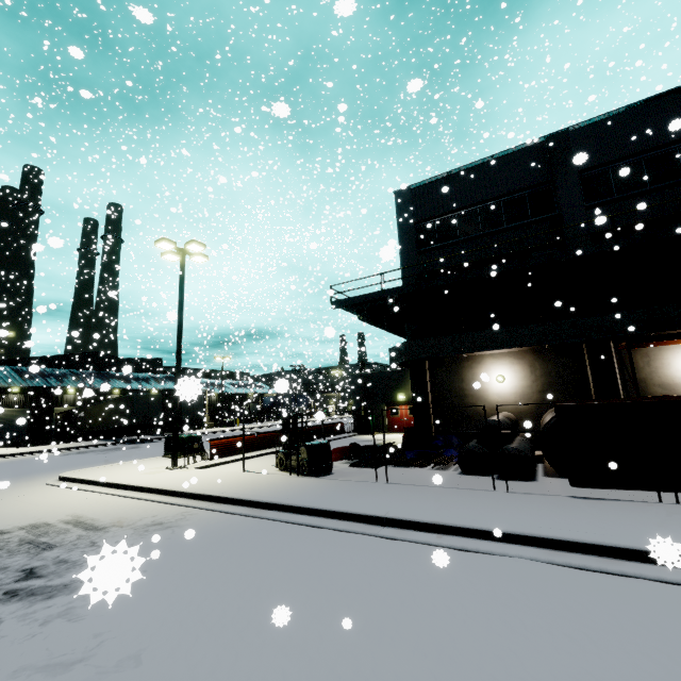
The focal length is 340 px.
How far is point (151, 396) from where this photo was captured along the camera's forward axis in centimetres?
3247

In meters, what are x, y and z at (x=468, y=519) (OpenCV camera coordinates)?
(2.44, 3.41, 6.47)

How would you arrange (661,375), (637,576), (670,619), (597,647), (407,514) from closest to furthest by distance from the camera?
(597,647), (670,619), (637,576), (407,514), (661,375)

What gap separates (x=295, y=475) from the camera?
12578 mm

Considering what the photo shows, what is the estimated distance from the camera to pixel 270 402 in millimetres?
74750

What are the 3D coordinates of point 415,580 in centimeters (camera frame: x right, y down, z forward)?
(109, 349, 496)

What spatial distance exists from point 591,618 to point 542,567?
1.26m

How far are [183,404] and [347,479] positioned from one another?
2922 cm

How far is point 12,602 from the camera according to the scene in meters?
4.90

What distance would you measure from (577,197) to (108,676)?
20.8m

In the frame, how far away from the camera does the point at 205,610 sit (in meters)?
4.47

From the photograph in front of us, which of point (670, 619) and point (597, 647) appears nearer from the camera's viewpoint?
point (597, 647)

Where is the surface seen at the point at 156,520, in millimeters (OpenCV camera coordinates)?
(-4494, 4415, 8336)

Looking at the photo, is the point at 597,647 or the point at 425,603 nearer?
the point at 597,647

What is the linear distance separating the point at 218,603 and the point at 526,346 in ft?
48.4

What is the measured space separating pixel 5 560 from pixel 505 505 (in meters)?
9.93

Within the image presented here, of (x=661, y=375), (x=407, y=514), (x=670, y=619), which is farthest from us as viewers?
(x=661, y=375)

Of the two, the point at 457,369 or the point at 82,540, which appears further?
the point at 457,369

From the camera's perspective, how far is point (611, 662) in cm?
328

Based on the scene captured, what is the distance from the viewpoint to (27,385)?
32188mm

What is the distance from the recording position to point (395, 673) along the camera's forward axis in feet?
10.7

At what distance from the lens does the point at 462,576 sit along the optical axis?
500 centimetres

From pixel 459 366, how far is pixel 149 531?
14765mm
